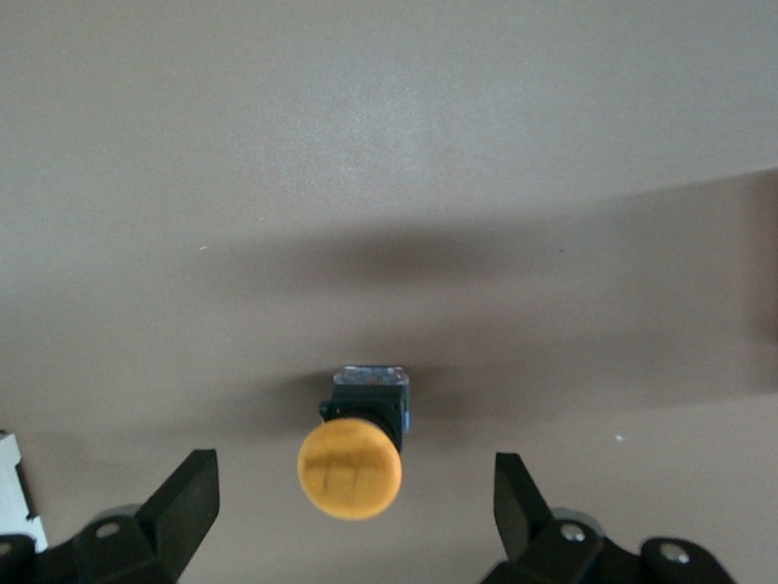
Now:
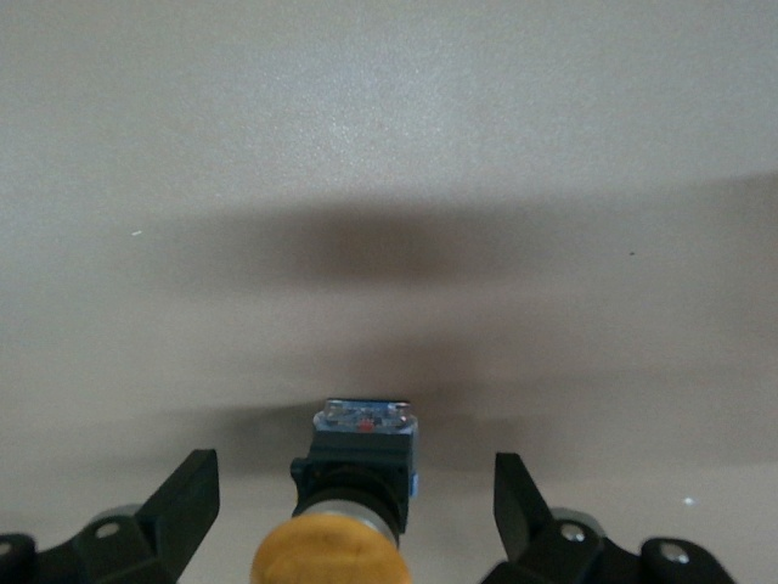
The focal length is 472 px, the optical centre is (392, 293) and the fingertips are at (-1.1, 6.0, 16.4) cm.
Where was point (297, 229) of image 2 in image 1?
[318, 242]
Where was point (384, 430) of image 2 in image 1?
[385, 382]
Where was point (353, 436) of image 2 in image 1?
[362, 387]
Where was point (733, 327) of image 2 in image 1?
[640, 303]
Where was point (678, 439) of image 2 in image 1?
[607, 390]
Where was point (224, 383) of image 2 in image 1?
[265, 358]
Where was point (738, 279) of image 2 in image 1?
[639, 267]
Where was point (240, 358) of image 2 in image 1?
[276, 339]
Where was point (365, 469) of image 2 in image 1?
[371, 405]
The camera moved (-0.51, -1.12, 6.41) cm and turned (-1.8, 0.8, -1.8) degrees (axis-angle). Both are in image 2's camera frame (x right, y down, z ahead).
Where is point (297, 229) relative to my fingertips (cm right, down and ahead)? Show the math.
Match in image 1: (318, 242)
Lens distortion: small
With the camera's turn undone = (318, 242) rotated by (1.8, -0.8, 1.8) degrees = (313, 224)
Parallax in x = 313 − 297 = 16 px
Pixels from centre = 313 − 392 = -79 px
Depth = (focal length × move right − pixels from centre × move ahead) ÷ parallax = (472 × (-0.51) − (-79) × 6.41) ÷ 16 = (-240.72 − (-506.39)) ÷ 16 = 265.67 ÷ 16 = 16.6 cm
Right of the camera = (x − centre x) × depth ÷ focal length = (297 − 392) × 16.6 ÷ 472 = -3.3 cm
Down from the camera = (y − centre y) × depth ÷ focal length = (229 − 293) × 16.6 ÷ 472 = -2.3 cm
Offset = (right, down, depth) − fingertips = (-3.3, -2.3, 16.6) − (-1.1, 6.0, 16.4) = (-2.2, -8.3, 0.2) cm
Would the fingertips close on that exact spot? no
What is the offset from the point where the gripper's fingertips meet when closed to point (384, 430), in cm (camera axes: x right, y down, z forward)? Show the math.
Match in image 1: (385, 382)
Lens distortion: small
With the camera's turn undone = (385, 382) rotated by (1.8, -0.8, 1.8) degrees = (376, 366)
Parallax in y = 366 − 430 = -64 px
Pixels from centre = 366 − 293 = 73 px
Depth = (focal length × move down − pixels from centre × move ahead) ÷ parallax = (472 × (-1.12) − 73 × 6.41) ÷ (-64) = (-528.64 − 467.93) ÷ (-64) = -996.57 ÷ (-64) = 15.6 cm
Right of the camera = (x − centre x) × depth ÷ focal length = (384 − 392) × 15.6 ÷ 472 = -0.3 cm
Down from the camera = (y − centre y) × depth ÷ focal length = (430 − 293) × 15.6 ÷ 472 = 4.5 cm
Offset = (right, down, depth) − fingertips = (-0.3, 4.5, 15.6) − (-1.1, 6.0, 16.4) = (0.8, -1.5, -0.8) cm
Would the fingertips close on that exact spot? maybe
